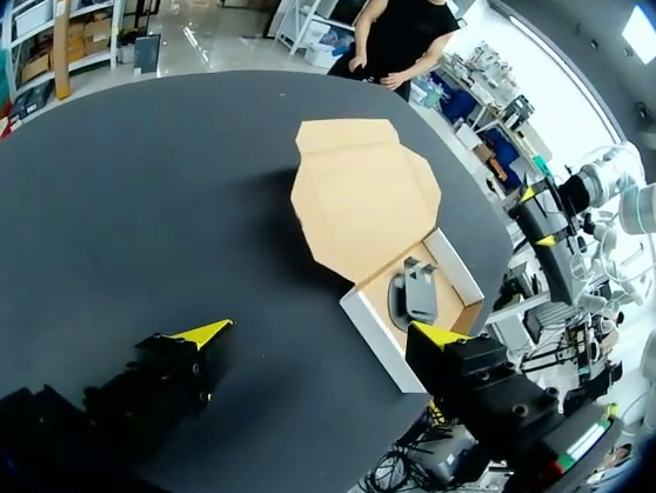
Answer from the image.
Along the camera's viewing axis, the box near [369, 319] is 241 mm out.
Along the camera's viewing axis, pixel [434, 111] is 3502 mm out.
Pixel [216, 145] appears at a camera distance of 296 mm.
Depth-wise, pixel [441, 224] exceeds pixel [140, 111] by 175 mm.
In the comparison between pixel [201, 191] and pixel [278, 95], the closer to the camera is pixel [201, 191].
Pixel [172, 191] appears at a camera distance of 240 mm.
The estimated distance from pixel [201, 191] to the box near [369, 319] is 234 mm.
